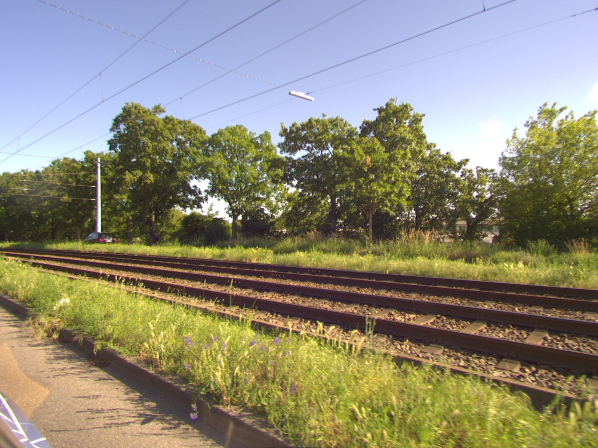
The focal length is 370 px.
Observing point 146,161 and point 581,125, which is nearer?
point 581,125

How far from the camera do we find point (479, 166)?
92.5 feet

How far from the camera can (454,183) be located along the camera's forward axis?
2557cm

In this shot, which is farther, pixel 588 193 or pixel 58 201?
pixel 58 201

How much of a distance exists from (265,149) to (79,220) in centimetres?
2954

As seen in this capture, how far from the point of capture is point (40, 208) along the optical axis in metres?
59.7

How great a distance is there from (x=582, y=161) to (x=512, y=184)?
345 centimetres

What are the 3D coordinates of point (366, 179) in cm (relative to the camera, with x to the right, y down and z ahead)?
(373, -239, 2045)

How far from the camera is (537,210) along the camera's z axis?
20359mm

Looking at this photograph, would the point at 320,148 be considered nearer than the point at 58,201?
Yes

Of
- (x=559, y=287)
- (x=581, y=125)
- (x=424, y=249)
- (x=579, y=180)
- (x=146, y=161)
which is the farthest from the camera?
(x=146, y=161)

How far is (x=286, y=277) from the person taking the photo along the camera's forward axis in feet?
32.2

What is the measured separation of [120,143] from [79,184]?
18902mm

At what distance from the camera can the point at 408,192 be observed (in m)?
19.3

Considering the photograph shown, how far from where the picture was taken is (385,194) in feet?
60.6

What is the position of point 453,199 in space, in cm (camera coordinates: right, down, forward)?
(1027, -155, 2471)

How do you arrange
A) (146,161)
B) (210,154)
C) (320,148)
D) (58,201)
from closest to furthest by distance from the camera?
(320,148) < (146,161) < (210,154) < (58,201)

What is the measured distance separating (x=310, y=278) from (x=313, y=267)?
3192 millimetres

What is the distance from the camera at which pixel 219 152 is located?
1426 inches

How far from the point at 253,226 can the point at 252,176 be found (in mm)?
5045

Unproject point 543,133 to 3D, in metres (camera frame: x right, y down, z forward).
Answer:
(14.64, -5.27, 22.14)

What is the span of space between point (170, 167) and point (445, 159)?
84.0ft

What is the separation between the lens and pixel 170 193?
36.5 metres
